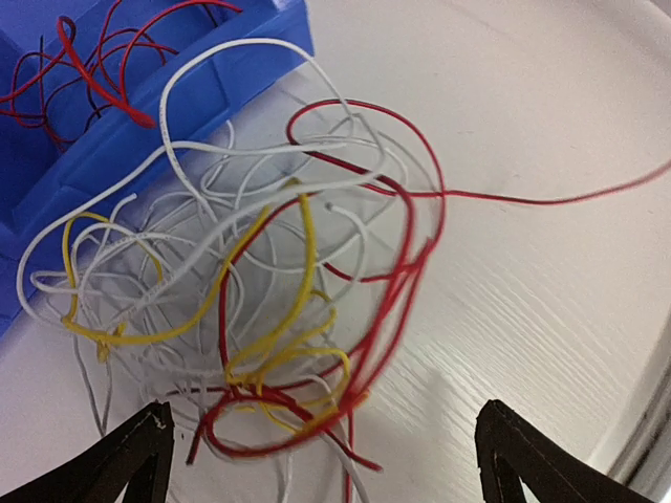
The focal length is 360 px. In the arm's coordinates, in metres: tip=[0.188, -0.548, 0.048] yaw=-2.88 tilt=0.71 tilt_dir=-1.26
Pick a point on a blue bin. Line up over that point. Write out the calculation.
Blue bin: pixel (47, 182)
Going straight down, the gripper lands at: (328, 407)
Offset right in the picture ≈ -0.103 m
Offset up in the picture ≈ 0.075 m
Picture right, in the arm's axes = (cos(yaw), sin(yaw)) = (cos(-2.88), sin(-2.88)) = (-0.966, -0.259)
Picture up, in the arm's axes = (-sin(yaw), cos(yaw)) = (0.259, -0.966)
Move = offset right · picture right + offset up · picture up = -0.103 · (-0.966, -0.259) + 0.075 · (0.259, -0.966) = (0.119, -0.046) m
Target = tip + move = (0.188, -0.548) + (0.119, -0.046) = (0.307, -0.594) m
Distance to move = √(0.119² + (-0.046)²) = 0.128 m
Lined up to begin with (within 0.02 m)? 0.128 ≥ 0.02, so no
